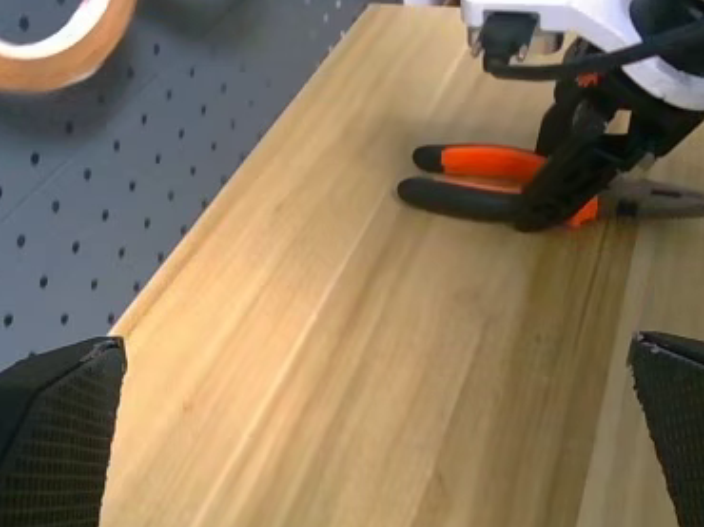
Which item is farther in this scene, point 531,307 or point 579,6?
point 531,307

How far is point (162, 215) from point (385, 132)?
0.159 m

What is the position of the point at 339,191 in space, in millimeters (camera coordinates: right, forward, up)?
(-7, 443, 42)

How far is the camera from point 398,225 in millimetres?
416

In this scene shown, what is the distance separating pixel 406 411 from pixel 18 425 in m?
0.268

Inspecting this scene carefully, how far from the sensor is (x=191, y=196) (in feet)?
1.370

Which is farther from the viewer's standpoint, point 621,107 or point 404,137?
point 404,137

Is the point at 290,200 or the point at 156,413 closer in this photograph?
the point at 156,413

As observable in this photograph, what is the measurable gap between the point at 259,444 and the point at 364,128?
0.239 m

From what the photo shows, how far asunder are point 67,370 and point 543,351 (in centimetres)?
28.8

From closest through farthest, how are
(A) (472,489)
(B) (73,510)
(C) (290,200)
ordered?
1. (B) (73,510)
2. (A) (472,489)
3. (C) (290,200)

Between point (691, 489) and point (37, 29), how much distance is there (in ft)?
0.934

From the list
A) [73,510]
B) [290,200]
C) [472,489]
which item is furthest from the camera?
[290,200]

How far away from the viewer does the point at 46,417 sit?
74 mm

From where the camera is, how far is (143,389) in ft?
1.131

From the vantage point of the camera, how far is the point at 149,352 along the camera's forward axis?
360 millimetres

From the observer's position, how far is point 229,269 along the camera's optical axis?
398mm

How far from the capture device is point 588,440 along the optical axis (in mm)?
307

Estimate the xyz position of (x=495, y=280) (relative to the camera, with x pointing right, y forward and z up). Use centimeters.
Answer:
(7.2, 38.0, -0.9)

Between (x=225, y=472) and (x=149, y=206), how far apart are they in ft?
0.481

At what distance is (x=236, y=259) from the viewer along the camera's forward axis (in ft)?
1.326

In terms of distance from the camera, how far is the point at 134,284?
382 mm

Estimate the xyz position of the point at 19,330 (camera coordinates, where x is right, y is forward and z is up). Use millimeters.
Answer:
(-141, 313, -28)
